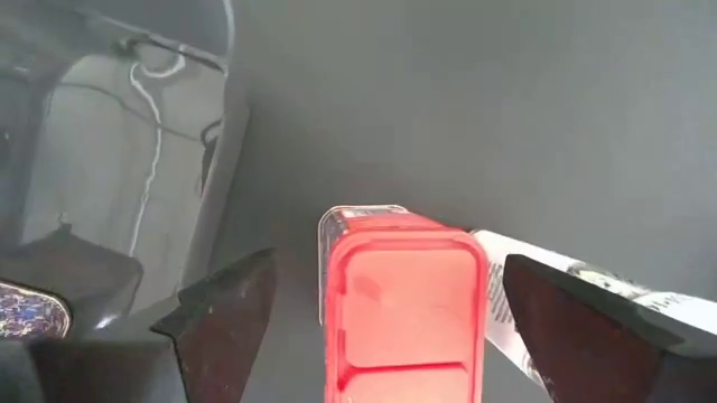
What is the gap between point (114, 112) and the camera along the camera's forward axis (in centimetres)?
16.0

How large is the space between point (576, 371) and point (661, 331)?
2.3 centimetres

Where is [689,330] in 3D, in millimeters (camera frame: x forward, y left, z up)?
(61, -56, -22)

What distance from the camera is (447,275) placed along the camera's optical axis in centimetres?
10.2

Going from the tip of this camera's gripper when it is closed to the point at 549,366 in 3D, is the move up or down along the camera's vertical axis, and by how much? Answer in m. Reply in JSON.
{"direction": "down", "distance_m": 0.021}

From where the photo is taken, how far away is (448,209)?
18.6 cm

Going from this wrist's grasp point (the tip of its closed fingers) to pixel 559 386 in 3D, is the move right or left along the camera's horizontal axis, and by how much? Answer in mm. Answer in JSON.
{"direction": "right", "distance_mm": 36}

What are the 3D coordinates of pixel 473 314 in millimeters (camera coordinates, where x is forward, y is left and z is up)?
(105, -33, -32)

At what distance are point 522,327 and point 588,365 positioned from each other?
0.084 feet

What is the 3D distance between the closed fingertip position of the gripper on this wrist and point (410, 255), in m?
0.011

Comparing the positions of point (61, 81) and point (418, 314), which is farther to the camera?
point (61, 81)

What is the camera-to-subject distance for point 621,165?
198mm

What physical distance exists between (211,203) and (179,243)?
0.024 m

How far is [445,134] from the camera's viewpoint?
18.3cm

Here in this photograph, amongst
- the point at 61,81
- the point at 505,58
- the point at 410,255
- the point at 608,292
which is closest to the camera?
the point at 608,292

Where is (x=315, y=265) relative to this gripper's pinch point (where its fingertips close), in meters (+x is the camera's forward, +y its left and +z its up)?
(0.069, 0.032, -0.013)

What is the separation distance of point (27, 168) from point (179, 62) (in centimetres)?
8.0

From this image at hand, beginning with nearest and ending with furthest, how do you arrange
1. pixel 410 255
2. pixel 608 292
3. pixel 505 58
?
pixel 608 292, pixel 410 255, pixel 505 58

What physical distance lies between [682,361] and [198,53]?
0.186m

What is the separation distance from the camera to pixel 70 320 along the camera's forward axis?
15.7 centimetres

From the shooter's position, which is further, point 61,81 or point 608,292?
point 61,81

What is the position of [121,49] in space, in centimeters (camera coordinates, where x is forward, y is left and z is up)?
(15.8, 10.4, 6.7)

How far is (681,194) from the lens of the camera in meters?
0.205

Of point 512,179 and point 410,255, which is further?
point 512,179

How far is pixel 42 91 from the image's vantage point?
0.155 m

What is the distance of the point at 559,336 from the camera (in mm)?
82
